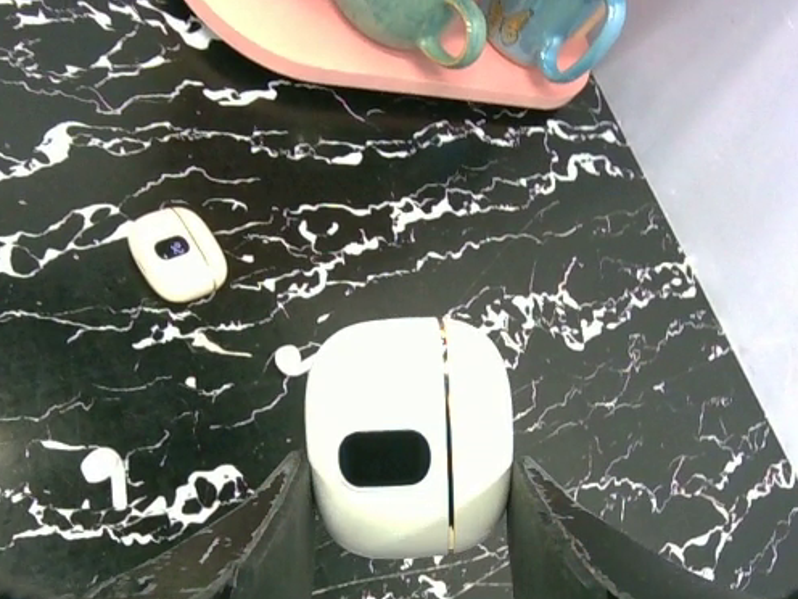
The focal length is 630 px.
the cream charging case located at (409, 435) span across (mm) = 43
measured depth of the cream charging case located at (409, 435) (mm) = 127
